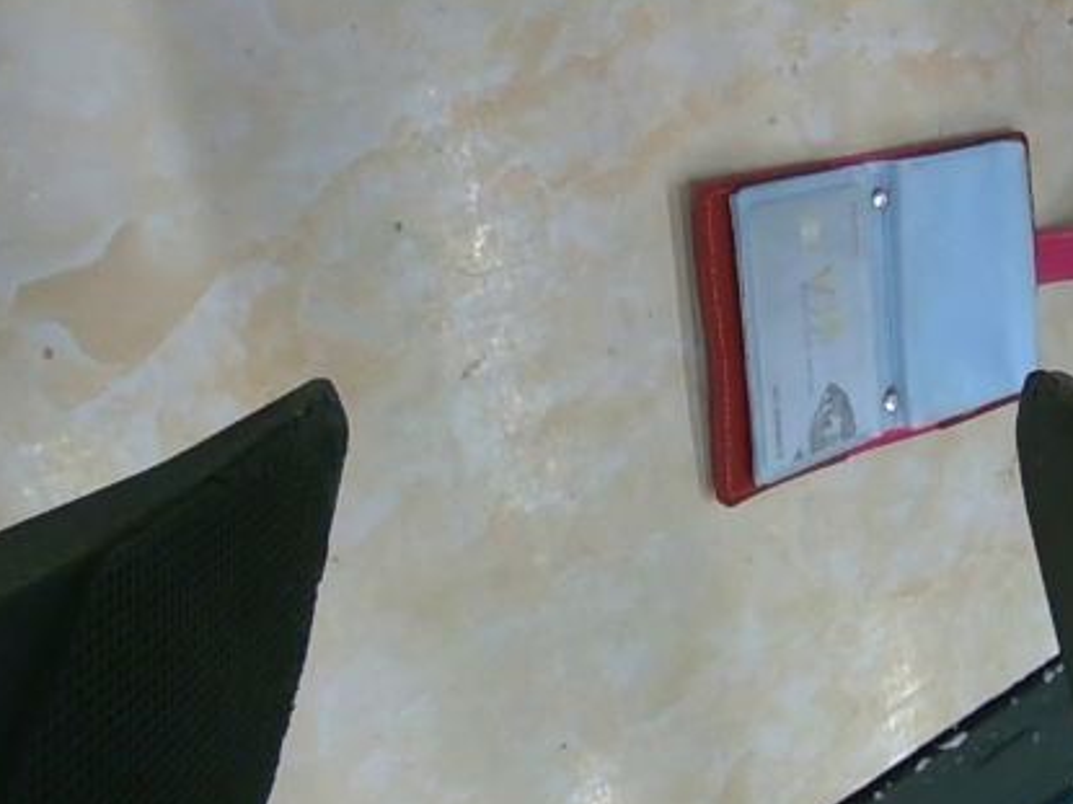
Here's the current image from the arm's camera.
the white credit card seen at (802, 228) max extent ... 96 millimetres
